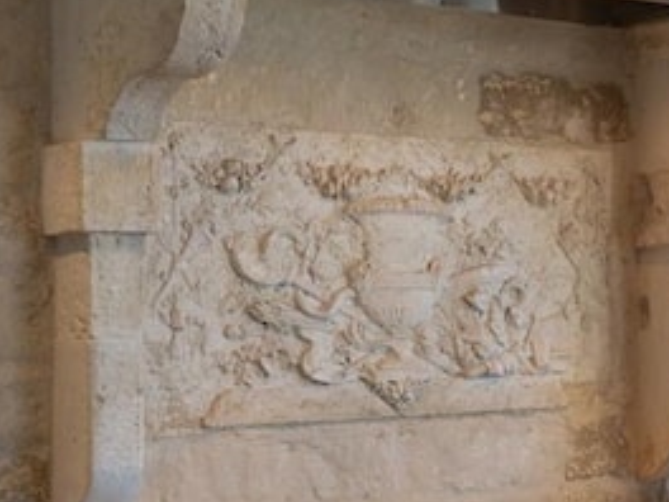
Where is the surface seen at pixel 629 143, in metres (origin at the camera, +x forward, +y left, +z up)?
(3.96, -0.70, 0.26)

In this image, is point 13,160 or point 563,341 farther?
point 563,341

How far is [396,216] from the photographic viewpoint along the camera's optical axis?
3596 millimetres

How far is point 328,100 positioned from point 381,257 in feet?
1.15

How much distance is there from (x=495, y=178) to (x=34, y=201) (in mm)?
1101

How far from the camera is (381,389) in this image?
3559 mm

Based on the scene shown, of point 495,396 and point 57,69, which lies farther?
point 495,396

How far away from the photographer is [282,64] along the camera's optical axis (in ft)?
11.4

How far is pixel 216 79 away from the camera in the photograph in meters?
3.39

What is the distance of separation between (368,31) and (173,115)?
0.51 m

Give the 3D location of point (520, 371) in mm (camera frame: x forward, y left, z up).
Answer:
(3776, -424, -274)

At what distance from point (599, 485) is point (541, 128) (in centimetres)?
85

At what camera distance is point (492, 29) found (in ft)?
12.4

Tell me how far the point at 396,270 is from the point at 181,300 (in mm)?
514

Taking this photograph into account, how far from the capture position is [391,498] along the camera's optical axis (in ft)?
11.7

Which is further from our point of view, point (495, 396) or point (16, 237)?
point (495, 396)

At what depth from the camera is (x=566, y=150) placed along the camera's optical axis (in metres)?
3.87

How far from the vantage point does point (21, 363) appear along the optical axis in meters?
3.13

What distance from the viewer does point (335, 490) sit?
3507mm

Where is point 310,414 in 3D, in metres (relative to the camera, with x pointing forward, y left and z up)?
(3.48, 0.05, -0.34)

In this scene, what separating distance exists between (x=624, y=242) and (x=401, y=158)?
68 centimetres
